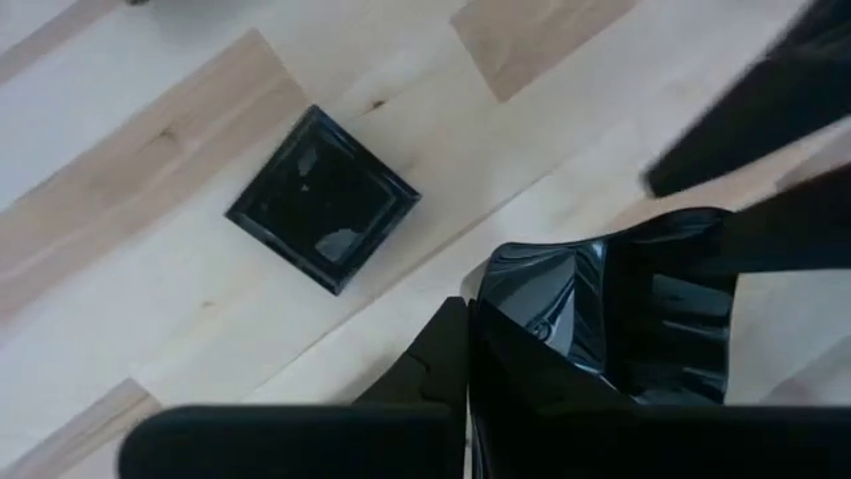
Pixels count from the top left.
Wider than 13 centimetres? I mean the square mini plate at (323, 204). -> No
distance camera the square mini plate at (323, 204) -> Roughly 20.0 centimetres.
